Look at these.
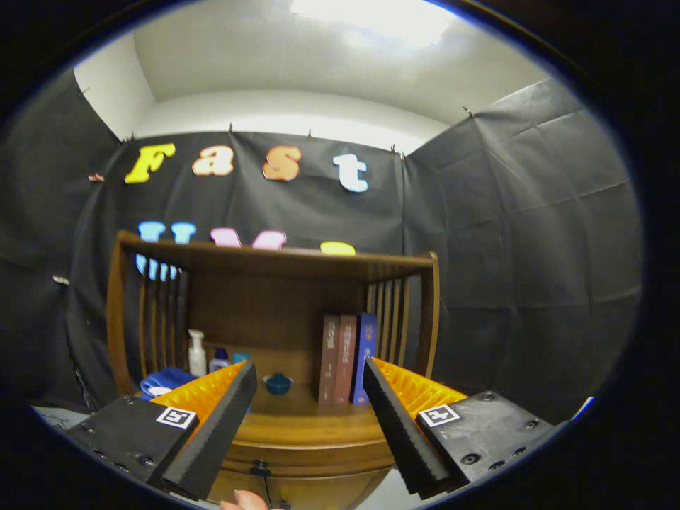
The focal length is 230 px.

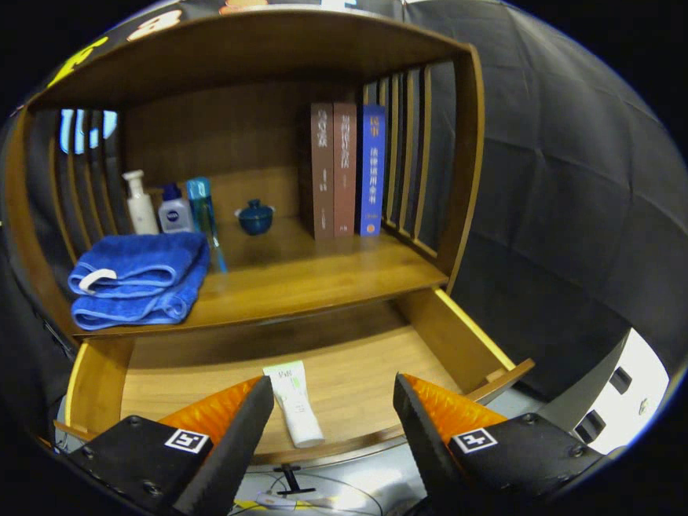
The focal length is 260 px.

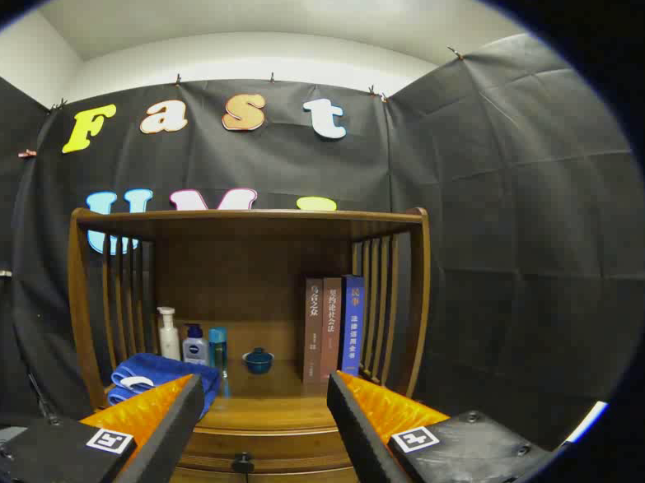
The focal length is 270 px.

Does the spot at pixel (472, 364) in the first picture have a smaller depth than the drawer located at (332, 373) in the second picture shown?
No.
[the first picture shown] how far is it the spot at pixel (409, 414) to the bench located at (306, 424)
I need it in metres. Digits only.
0.419
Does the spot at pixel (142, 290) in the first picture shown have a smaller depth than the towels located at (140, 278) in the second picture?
No.
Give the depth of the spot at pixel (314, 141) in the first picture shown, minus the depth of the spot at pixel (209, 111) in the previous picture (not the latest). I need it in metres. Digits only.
0.822
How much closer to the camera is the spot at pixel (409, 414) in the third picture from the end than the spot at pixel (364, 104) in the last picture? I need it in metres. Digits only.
1.150
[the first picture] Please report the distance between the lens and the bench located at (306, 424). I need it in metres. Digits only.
0.338
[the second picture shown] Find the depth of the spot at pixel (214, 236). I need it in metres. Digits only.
0.408
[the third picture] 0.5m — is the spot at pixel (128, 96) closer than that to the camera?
No.
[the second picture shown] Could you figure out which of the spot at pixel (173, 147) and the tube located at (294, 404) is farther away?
spot at pixel (173, 147)
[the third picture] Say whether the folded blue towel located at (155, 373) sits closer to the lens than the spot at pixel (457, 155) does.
Yes.
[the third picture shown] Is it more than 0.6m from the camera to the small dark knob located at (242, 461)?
No.
